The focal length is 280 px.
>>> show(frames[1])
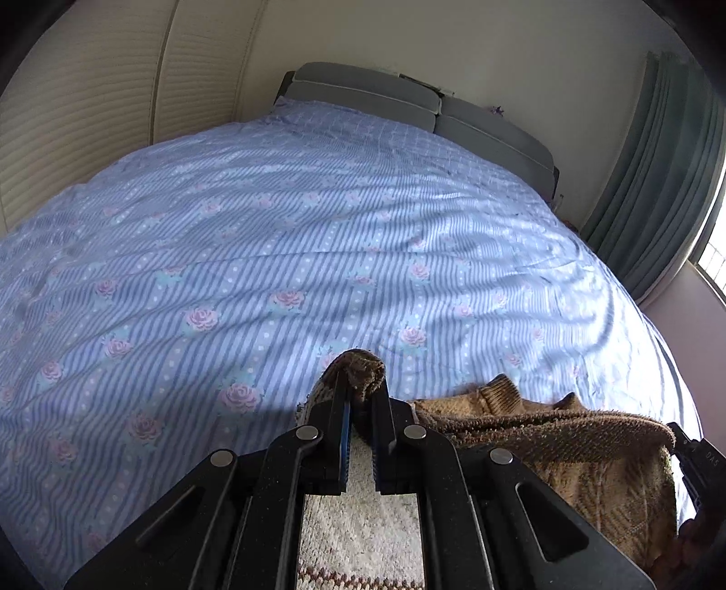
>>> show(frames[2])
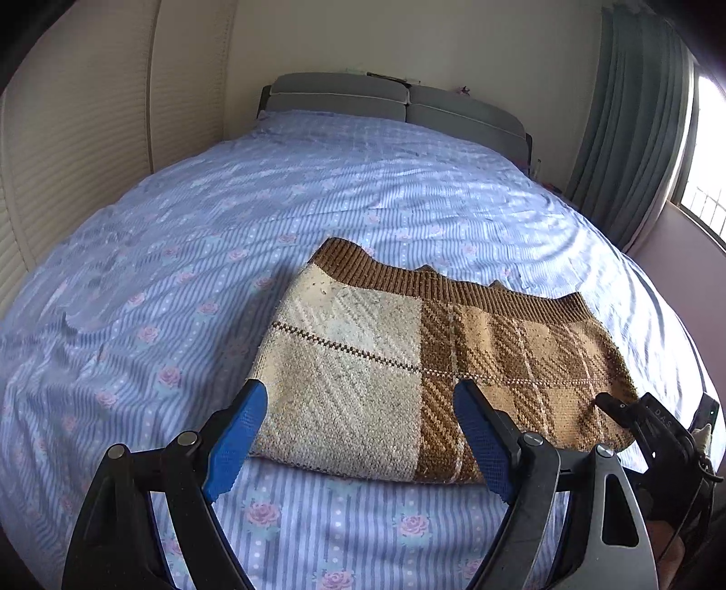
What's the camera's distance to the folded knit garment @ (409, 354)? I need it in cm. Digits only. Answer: 22.2
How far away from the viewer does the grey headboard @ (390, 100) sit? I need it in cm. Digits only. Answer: 140.1
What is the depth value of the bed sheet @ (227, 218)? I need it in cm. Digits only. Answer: 38.6
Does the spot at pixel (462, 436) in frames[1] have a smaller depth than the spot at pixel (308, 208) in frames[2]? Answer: yes
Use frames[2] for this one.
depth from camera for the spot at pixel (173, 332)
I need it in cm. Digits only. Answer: 22.7
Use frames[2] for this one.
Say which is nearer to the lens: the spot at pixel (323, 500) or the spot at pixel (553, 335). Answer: spot at pixel (323, 500)
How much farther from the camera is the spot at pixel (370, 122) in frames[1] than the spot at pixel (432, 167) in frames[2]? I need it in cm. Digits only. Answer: 27.2
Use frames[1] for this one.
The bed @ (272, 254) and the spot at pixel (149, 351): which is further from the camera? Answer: bed @ (272, 254)
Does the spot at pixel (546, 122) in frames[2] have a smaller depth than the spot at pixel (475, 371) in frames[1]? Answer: no
